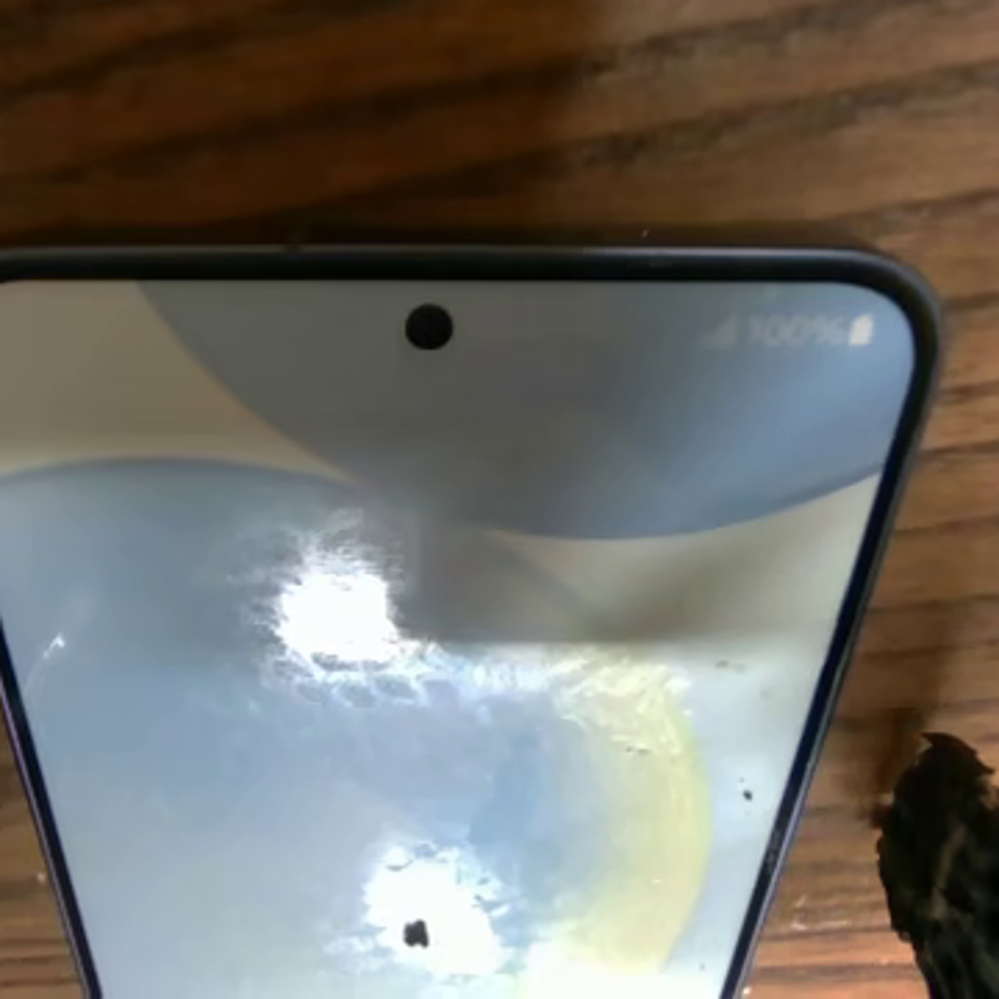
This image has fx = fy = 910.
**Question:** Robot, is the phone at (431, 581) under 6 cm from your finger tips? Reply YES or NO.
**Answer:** YES

